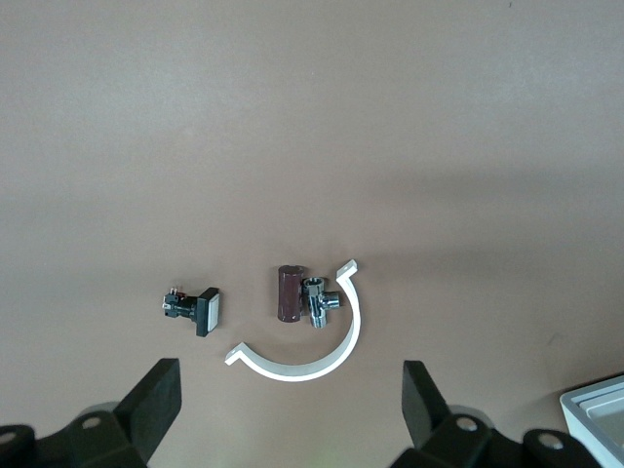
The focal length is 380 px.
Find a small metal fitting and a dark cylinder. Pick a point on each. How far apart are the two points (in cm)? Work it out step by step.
Small metal fitting: pixel (322, 301), depth ~ 43.9 cm
Dark cylinder: pixel (291, 273), depth ~ 42.3 cm
Gap across the image ~ 4.9 cm
Depth gap = 43.9 - 42.3 = 1.6 cm
Distance = sqrt(gap across the image**2 + depth gap**2) = sqrt(4.9**2 + 1.6**2) = 5.2 cm
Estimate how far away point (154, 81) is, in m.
0.396
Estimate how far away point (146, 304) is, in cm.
46.3
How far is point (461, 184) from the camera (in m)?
0.419
